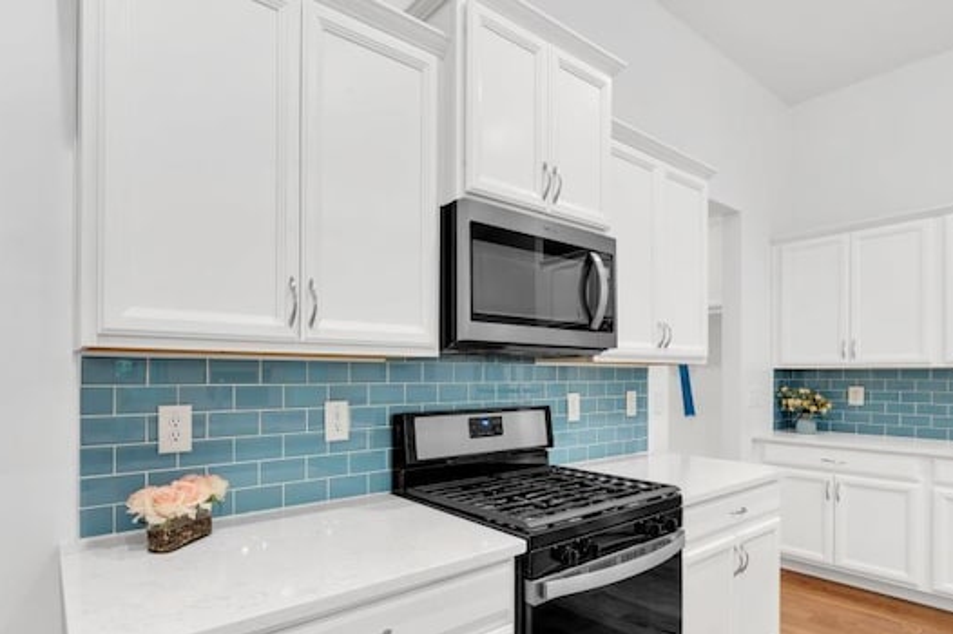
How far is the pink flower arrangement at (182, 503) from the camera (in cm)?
123.7
